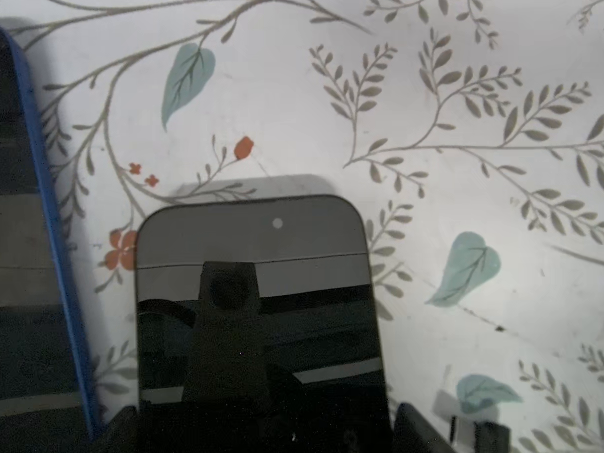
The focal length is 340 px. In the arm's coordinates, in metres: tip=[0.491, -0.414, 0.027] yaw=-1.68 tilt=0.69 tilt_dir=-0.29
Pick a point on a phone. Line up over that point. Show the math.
Phone: at (265, 432)
Where the gripper would land: (263, 421)
Offset right in the picture ≈ 0.000 m
Offset up in the picture ≈ -0.002 m
Picture right, in the arm's axes = (cos(yaw), sin(yaw)) = (cos(-1.68), sin(-1.68)) = (-0.109, -0.994)
Picture up, in the arm's axes = (-sin(yaw), cos(yaw)) = (0.994, -0.109)
Move = offset right · picture right + offset up · picture up = 0.000 · (-0.109, -0.994) + (-0.002) · (0.994, -0.109) = (-0.002, 0.000) m
Target = tip + move = (0.491, -0.414) + (-0.002, 0.000) = (0.489, -0.414) m
Length of the move = √((-0.002)² + 0.000²) = 0.002 m
Lined up before moving (within 0.02 m)? 0.002 < 0.02, so yes
